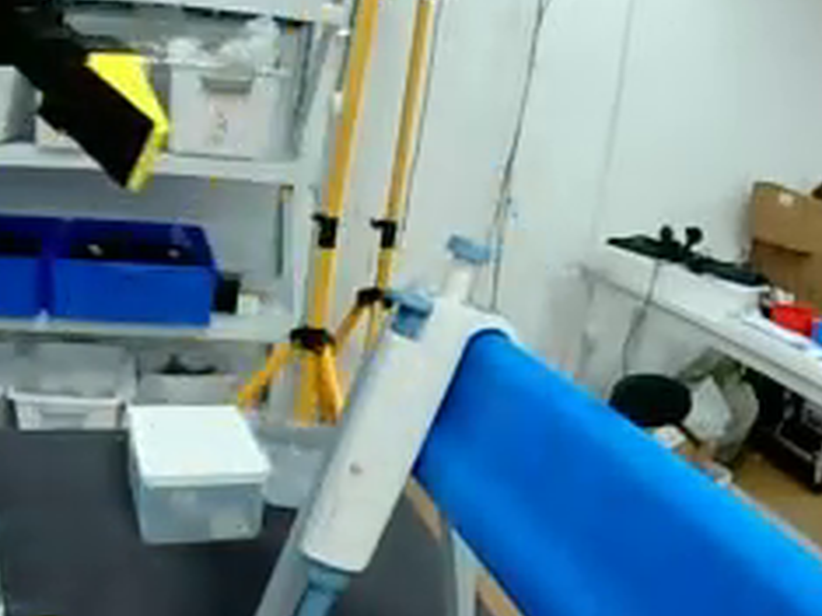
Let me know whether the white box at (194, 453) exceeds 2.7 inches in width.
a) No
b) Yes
b
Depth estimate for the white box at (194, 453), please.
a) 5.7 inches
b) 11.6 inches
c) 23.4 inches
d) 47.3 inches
c
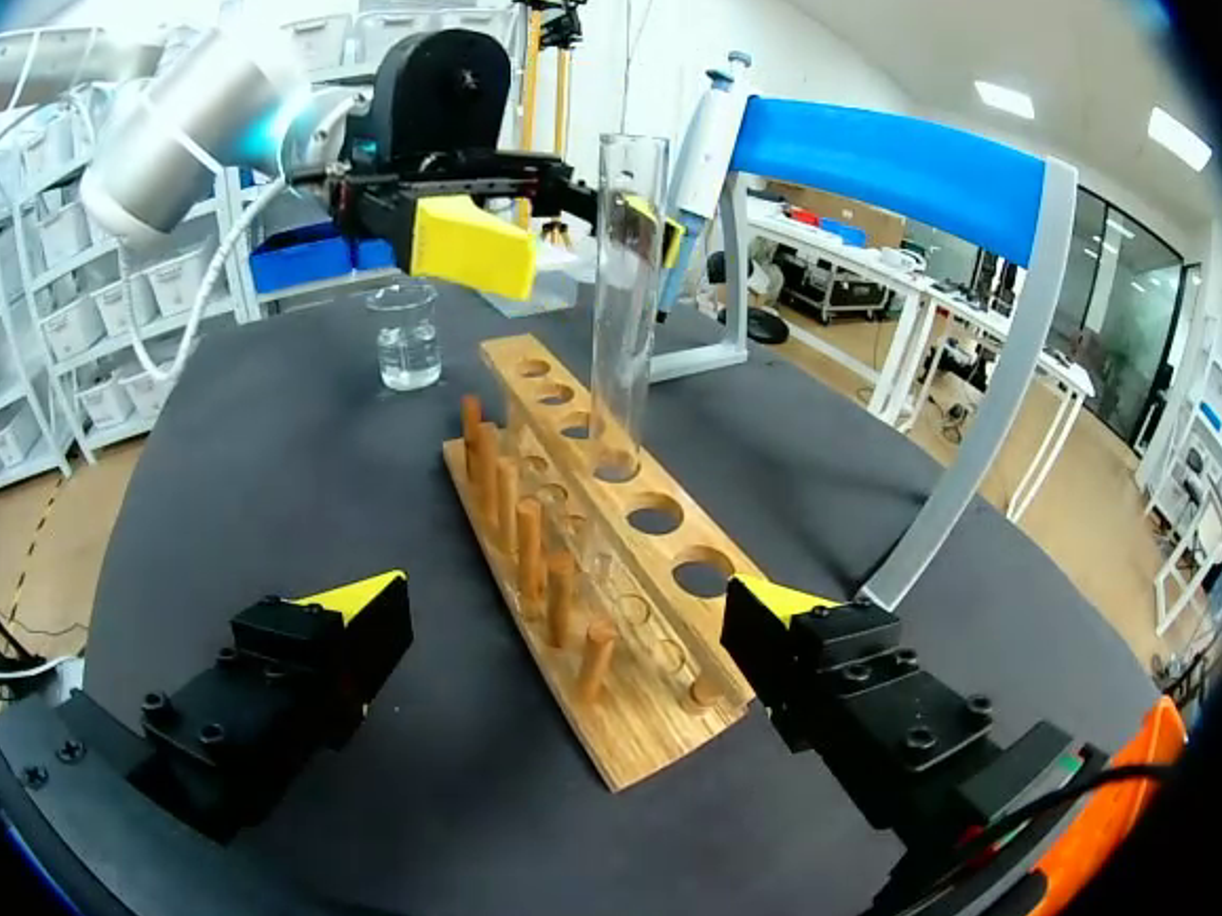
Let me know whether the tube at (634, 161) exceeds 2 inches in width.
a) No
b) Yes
a
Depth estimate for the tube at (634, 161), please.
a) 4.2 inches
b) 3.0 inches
a
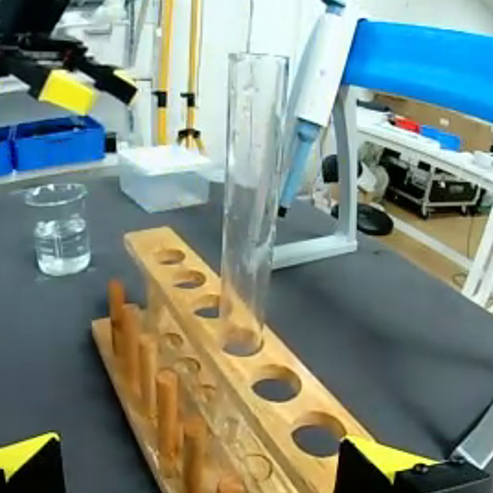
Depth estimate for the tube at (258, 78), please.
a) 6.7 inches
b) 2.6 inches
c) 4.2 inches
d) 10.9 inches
c
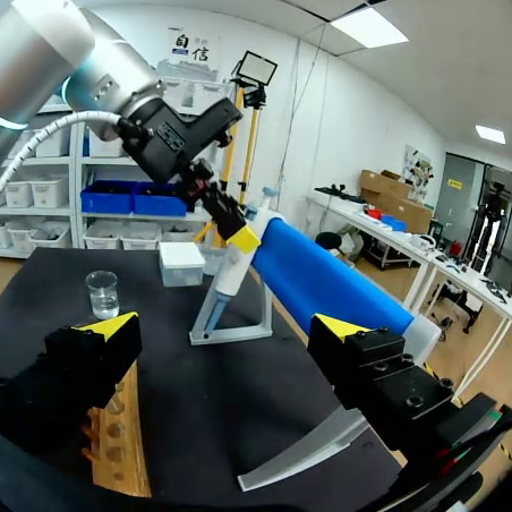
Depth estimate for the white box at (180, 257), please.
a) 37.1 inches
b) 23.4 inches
b
